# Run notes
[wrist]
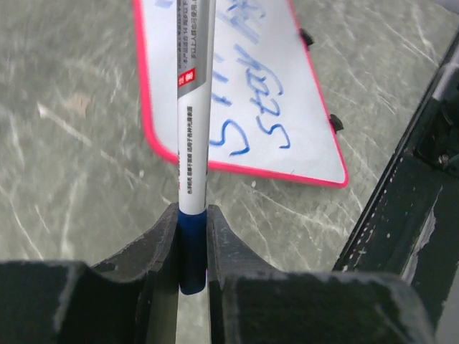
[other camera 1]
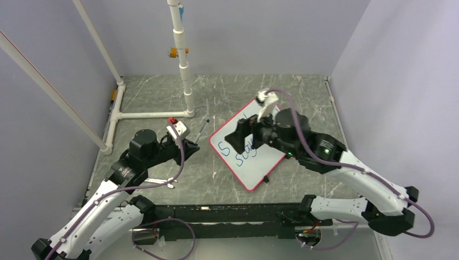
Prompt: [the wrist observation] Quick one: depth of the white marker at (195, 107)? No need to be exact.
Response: 9 cm

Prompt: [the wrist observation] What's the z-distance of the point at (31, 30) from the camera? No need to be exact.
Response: 45 cm

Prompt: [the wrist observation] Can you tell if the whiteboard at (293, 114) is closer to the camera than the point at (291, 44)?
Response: yep

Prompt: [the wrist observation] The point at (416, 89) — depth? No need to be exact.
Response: 50 cm

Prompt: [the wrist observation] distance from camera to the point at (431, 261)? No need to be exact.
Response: 39 cm

